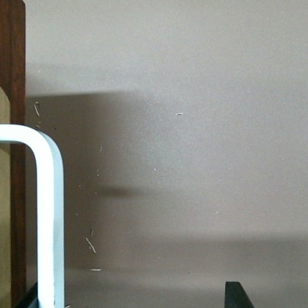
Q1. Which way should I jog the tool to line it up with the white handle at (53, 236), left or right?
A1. I'd say left.

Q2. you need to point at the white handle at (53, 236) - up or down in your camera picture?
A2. Go up.

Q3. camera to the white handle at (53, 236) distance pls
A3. It's 12.4 cm away.

